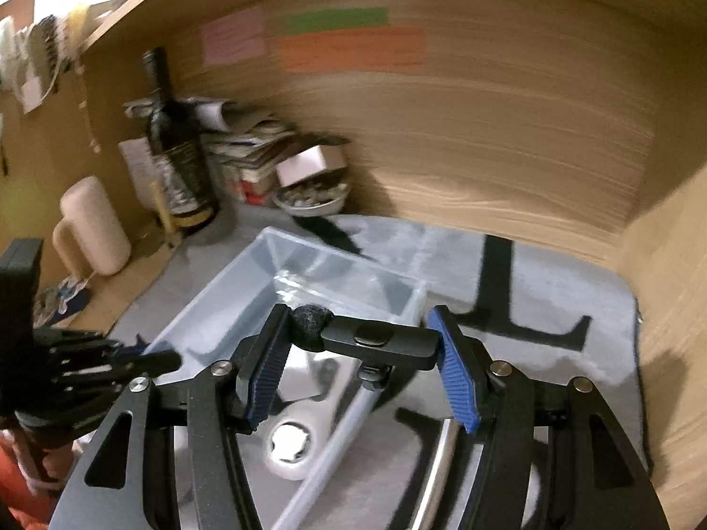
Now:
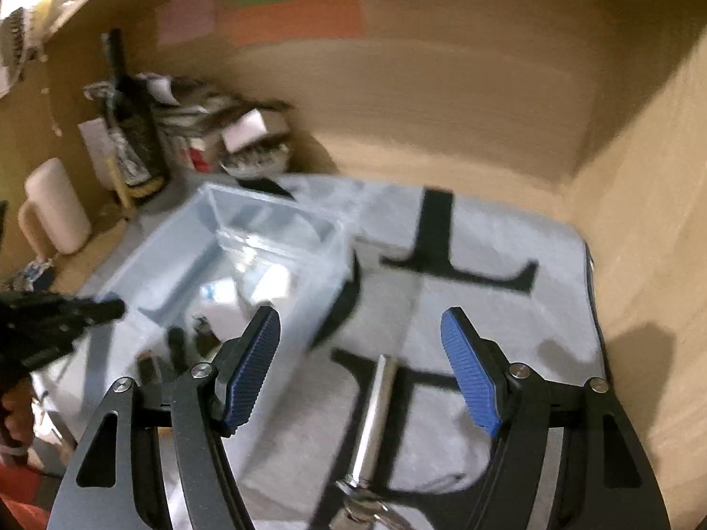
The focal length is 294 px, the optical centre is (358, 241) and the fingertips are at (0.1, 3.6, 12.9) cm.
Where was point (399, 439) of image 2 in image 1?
[456, 496]
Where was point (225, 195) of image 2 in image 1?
[285, 242]
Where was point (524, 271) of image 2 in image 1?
[578, 327]
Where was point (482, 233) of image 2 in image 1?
[541, 287]
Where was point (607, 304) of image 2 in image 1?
[650, 360]
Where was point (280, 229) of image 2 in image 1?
[340, 279]
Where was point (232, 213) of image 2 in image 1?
[291, 260]
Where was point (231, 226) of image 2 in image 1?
[288, 271]
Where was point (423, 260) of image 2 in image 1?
[484, 315]
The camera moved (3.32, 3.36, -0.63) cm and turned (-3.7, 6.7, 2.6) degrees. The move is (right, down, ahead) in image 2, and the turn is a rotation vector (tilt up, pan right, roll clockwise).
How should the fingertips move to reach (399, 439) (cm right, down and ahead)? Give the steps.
Match in image 1: (456, 496)
Lens distortion: too large to triangulate
Depth ≈ 16.9 cm
Right of the camera ≈ 2.9 cm
Down from the camera ≈ 13.8 cm
From the fingertips = (right, down, depth) - fingertips = (2.9, 13.8, 16.9) - (0.1, 3.6, 12.9) = (2.8, 10.2, 4.0) cm
Between the fingers? no
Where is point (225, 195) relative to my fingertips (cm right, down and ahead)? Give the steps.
Match in image 1: (285, 242)
Lens distortion: too large to triangulate
Depth ≈ 26.9 cm
Right of the camera ≈ -13.1 cm
Down from the camera ≈ -4.5 cm
From the fingertips = (right, down, depth) - fingertips = (-13.1, -4.5, 26.9) - (0.1, 3.6, 12.9) = (-13.2, -8.1, 14.0) cm
Between the fingers? no
